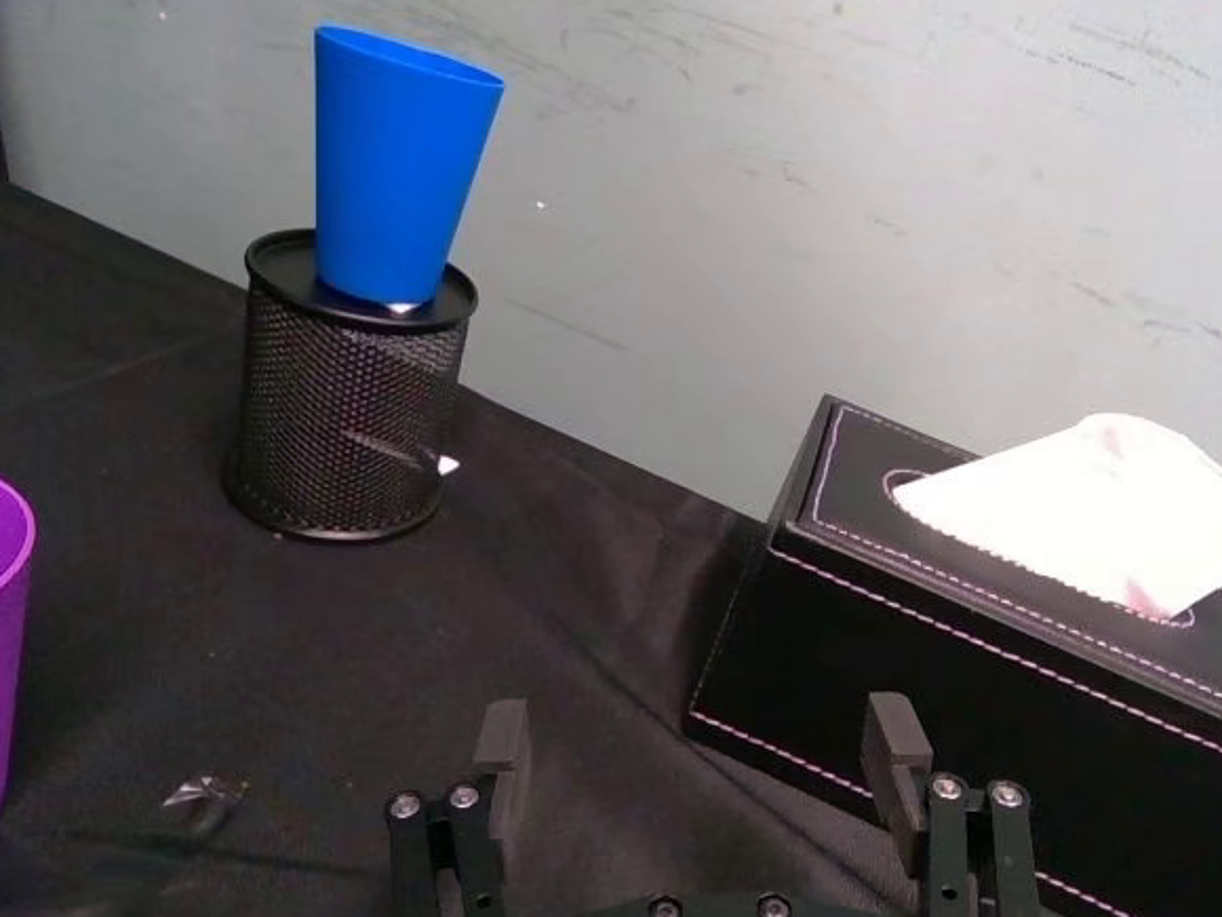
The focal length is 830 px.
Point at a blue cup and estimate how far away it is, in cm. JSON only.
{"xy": [407, 112], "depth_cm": 25.8}
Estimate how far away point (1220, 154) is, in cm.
52.4
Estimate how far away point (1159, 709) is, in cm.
24.0
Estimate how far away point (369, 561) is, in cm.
32.2
